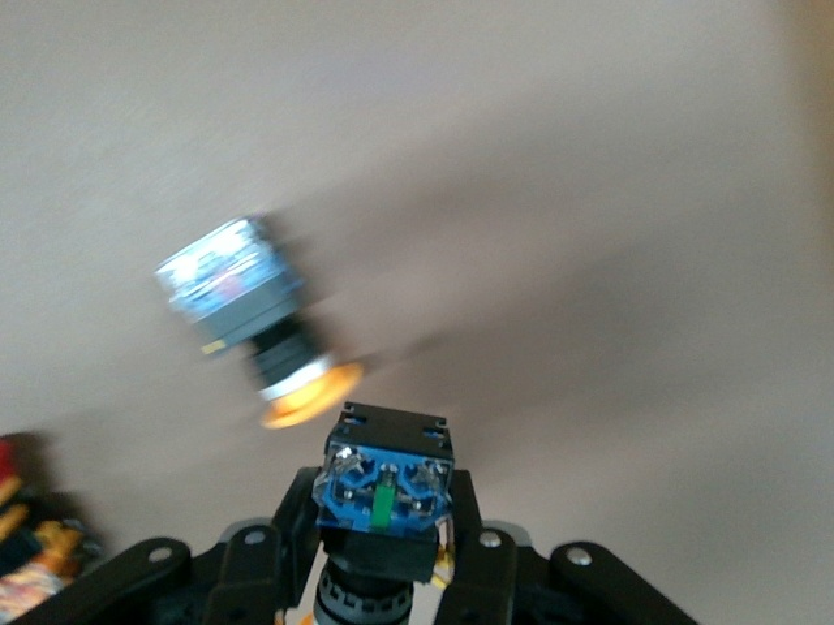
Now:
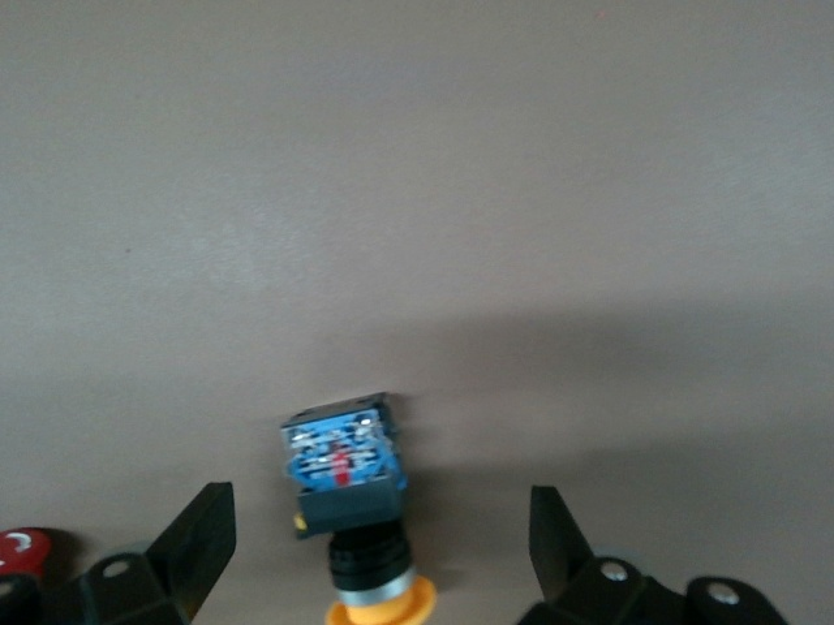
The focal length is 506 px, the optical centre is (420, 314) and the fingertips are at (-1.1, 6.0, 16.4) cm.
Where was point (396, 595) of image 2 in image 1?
[319, 377]
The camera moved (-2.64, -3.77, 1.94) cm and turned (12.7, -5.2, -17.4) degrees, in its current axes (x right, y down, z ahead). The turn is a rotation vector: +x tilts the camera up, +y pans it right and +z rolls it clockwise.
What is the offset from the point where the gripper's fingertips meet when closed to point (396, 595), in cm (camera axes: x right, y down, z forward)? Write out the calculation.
Same point in image 1: (319, 377)
Lens distortion: small
Without the rotation = (319, 377) rotated by (-12.7, 5.2, 17.4) degrees = (330, 464)
Disparity in y = 464 - 595 = -131 px
Pixels from centre = 464 - 314 = 150 px
Depth = (focal length * move down - pixels from centre * move ahead) / disparity = (506 * (-3.77) - 150 * 1.94) / (-131) = (-1907.62 - 291) / (-131) = -2198.62 / (-131) = 16.8 cm
Right of the camera = (x - centre x) * depth / focal length = (396 - 420) * 16.8 / 506 = -0.8 cm
Down from the camera = (y - centre y) * depth / focal length = (595 - 314) * 16.8 / 506 = 9.3 cm
From the fingertips = (right, down, depth) - fingertips = (-0.8, 9.3, 16.8) - (-1.1, 6.0, 16.4) = (0.3, 3.3, 0.4) cm
Between the fingers? no
